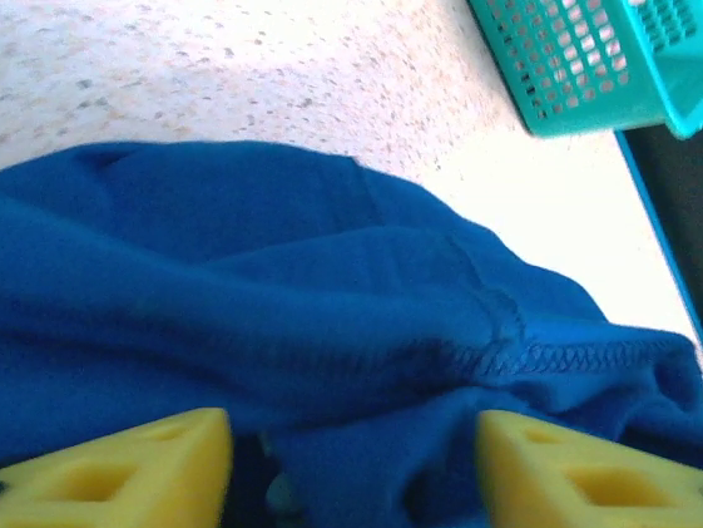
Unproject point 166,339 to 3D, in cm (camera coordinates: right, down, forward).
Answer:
(-4.3, 1.7, 11.2)

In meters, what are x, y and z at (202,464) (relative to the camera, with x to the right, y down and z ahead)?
(-0.024, 0.033, 0.079)

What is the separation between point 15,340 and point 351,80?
221 millimetres

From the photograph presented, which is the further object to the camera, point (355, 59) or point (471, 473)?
point (355, 59)

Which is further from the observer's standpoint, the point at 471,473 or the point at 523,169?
the point at 523,169

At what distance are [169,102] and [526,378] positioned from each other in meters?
0.182

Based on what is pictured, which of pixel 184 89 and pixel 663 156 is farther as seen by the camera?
pixel 663 156

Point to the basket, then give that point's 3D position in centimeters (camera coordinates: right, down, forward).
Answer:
[570, 55], at (15.6, -14.8, 34.3)

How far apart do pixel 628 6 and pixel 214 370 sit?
32.4cm

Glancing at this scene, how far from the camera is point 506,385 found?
102mm

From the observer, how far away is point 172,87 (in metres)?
0.209

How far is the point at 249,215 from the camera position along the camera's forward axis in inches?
6.07

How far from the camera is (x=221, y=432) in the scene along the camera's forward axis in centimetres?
8.8

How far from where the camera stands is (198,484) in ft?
0.253

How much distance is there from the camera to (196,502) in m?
0.076

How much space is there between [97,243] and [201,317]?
0.036m

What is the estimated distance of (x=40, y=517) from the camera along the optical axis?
5.8cm

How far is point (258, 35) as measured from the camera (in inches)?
9.66
